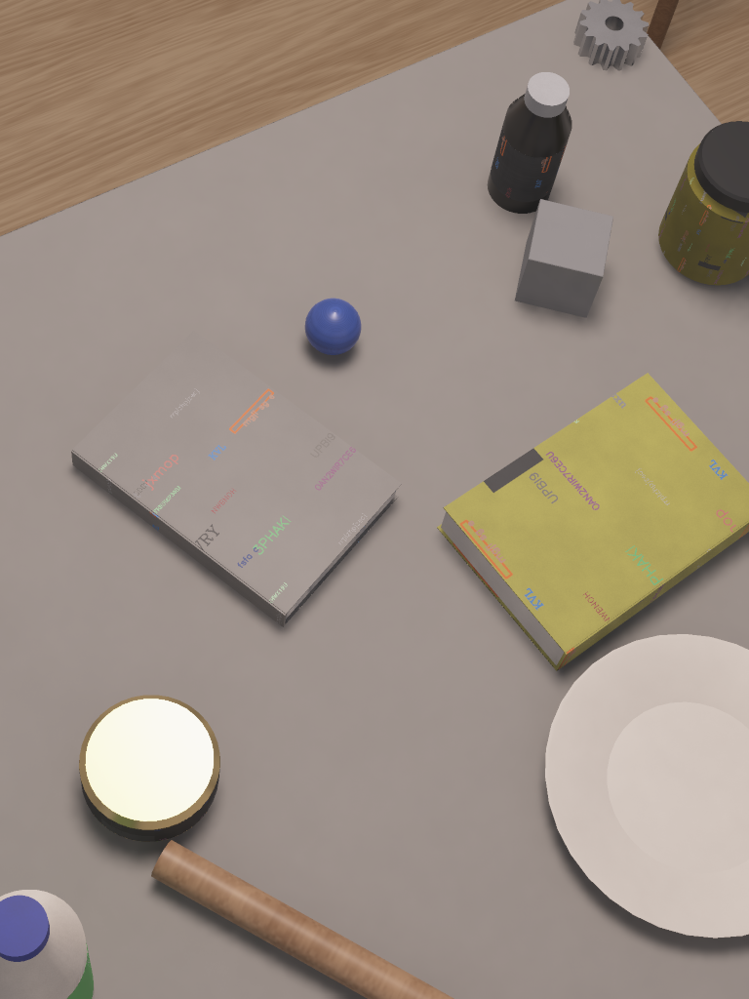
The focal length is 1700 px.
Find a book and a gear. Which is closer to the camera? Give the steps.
Book: at (600, 519), depth ≈ 113.8 cm
Gear: at (611, 33), depth ≈ 134.2 cm
Compare the depths: 113.8 < 134.2
Closer to the camera: book
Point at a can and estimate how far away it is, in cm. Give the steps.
Location: (149, 768)
Endpoints: (149, 695), (149, 841)
Size in pixels = 841 - 695 = 146 px
Physical size ≈ 8.8 cm
Distance from the camera = focal length * physical size / size in pixels = 1700 * 8.8 / 146 = 102.5 cm
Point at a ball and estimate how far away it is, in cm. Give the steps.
Location: (333, 326)
Endpoints: (305, 326), (361, 326)
Size in pixels = 361 - 305 = 56 px
Physical size ≈ 3.9 cm
Distance from the camera = focal length * physical size / size in pixels = 1700 * 3.9 / 56 = 118.4 cm
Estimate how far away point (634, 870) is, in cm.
105.4
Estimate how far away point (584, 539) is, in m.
1.130
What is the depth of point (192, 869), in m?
1.009
